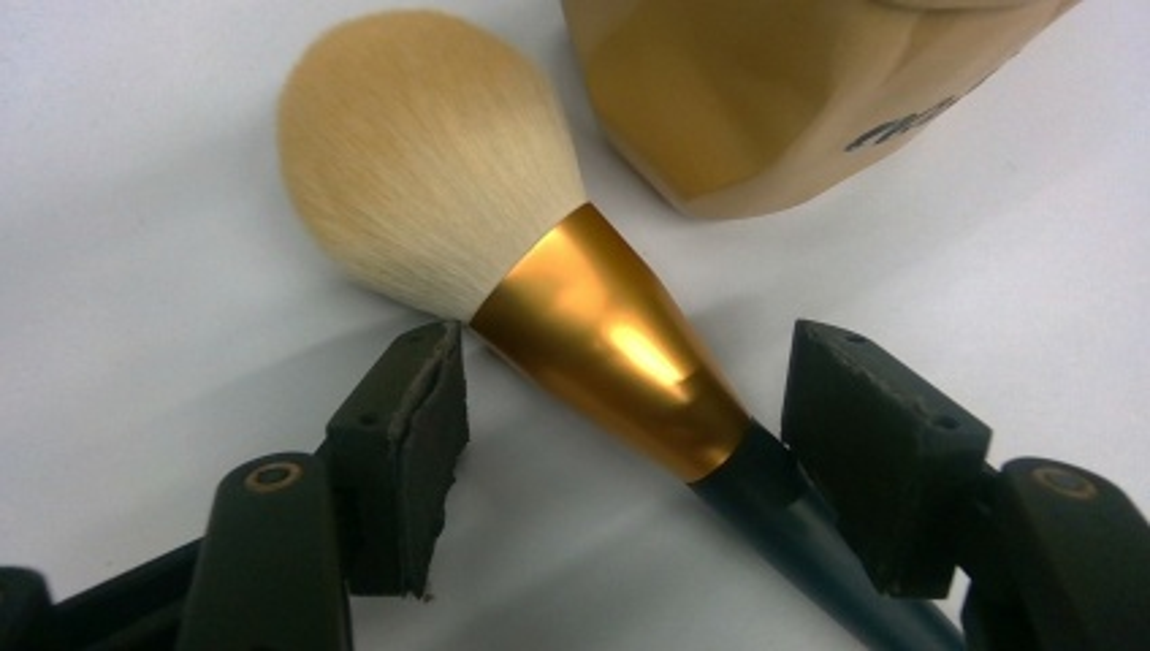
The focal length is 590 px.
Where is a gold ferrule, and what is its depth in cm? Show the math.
Position in the image: (581, 318)
Endpoints: (578, 404), (676, 307)
Apparent span = √((676 − 578)² + (404 − 307)²) = 138 px
Physical span ≈ 2.4 cm
Depth = focal length × physical span ÷ apparent span = 590 × 2.4 ÷ 138 = 10.3 cm
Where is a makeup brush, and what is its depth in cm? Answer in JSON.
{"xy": [429, 164], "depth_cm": 8.9}
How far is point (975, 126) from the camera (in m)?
0.133
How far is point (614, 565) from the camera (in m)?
0.110
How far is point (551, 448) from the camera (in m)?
0.113
